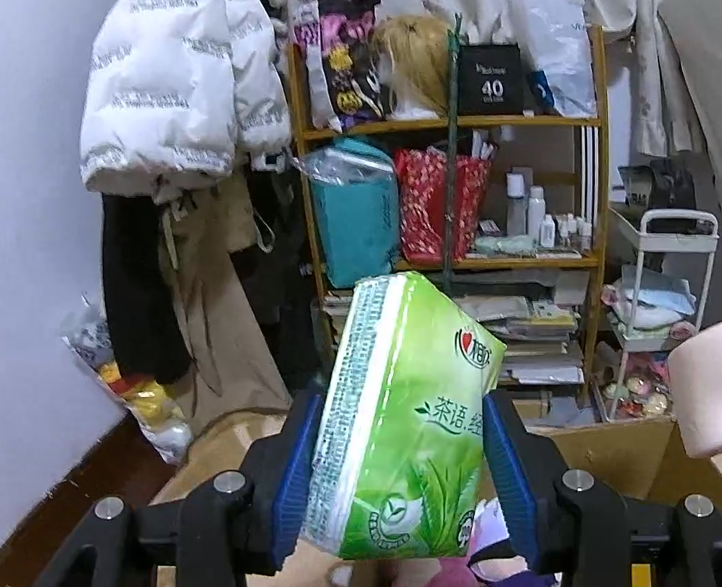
**Roughly how far is the spot at pixel (351, 179) from the spot at pixel (491, 585) in the actual scene? Measure in inches. Digits only.**
30.6

**Can you measure the spot at pixel (546, 12) to the spot at pixel (159, 237)? Measure in inches. Digits only.**
39.1

**When you look at this photo, can you tell me which of the two, the spot at pixel (685, 44) or the spot at pixel (664, 485), is positioned farther away from the camera that took it?**
spot at pixel (685, 44)

**Report the depth value at the spot at pixel (159, 237). Measure in inches. Digits only.**
33.8

**How far from the camera would you say the spot at pixel (351, 179) is? Measure in inches. Digits only.**
33.9

